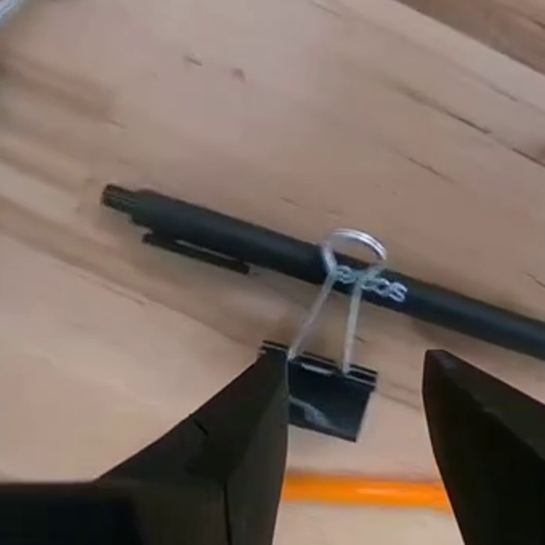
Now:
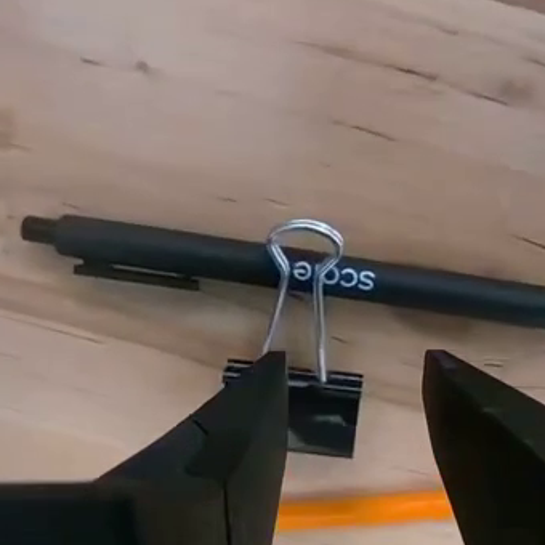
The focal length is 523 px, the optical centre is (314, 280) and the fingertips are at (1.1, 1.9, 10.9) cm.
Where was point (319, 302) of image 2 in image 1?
[355, 304]
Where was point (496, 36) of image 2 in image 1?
out of view
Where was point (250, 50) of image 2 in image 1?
[334, 76]
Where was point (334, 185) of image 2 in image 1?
[385, 205]
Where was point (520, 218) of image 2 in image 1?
[535, 262]
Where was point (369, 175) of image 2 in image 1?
[416, 203]
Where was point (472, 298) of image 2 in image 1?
[482, 322]
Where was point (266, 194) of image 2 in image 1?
[323, 202]
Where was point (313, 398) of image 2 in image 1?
[333, 387]
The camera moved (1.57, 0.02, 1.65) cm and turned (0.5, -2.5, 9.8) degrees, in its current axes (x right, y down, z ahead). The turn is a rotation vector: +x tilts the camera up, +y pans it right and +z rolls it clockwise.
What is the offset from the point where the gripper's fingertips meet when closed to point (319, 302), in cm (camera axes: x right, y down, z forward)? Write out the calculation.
In image 1: (355, 304)
Lens distortion: small
Without the rotation = (355, 304) rotated by (-0.5, 2.5, -9.8) degrees = (382, 299)
Parallax in x = 382 - 319 = 63 px
Pixels from centre = 382 - 314 = 68 px
Depth = (focal length * move right - pixels from centre * move ahead) / parallax = (523 * 1.57 - 68 * 1.65) / 63 = (821.11 - 112.2) / 63 = 708.91 / 63 = 11.3 cm
Right of the camera = (x - centre x) * depth / focal length = (319 - 314) * 11.3 / 523 = 0.1 cm
Down from the camera = (y - centre y) * depth / focal length = (302 - 280) * 11.3 / 523 = 0.5 cm
Offset = (right, down, depth) - fingertips = (0.1, 0.5, 11.3) - (1.1, 1.9, 10.9) = (-1.0, -1.4, 0.4) cm
Would the fingertips close on that exact spot? maybe
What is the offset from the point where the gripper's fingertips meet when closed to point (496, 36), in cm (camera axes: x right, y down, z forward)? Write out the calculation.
In image 1: out of view, so can't triangulate
Depth by eye ~ 10.4 cm
Right of the camera = (x - centre x) * depth / focal length = (496 - 314) * 10.4 / 523 = 3.6 cm
Down from the camera = (y - centre y) * depth / focal length = (36 - 280) * 10.4 / 523 = -4.9 cm
Offset = (right, down, depth) - fingertips = (3.6, -4.9, 10.4) - (1.1, 1.9, 10.9) = (2.5, -6.8, -0.5) cm
Would the fingertips close on that exact spot? no
